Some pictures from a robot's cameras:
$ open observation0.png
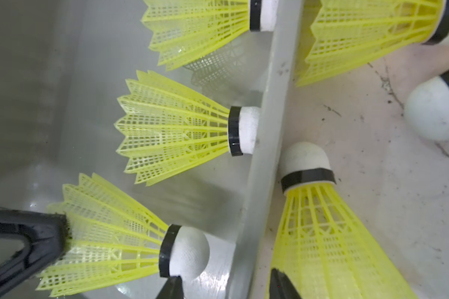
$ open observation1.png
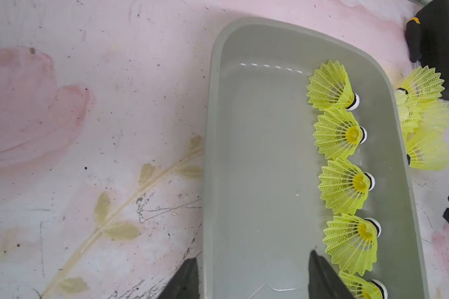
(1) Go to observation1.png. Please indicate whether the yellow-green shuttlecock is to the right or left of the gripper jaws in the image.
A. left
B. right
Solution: B. right
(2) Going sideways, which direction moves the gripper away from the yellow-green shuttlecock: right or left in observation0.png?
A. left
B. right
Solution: B. right
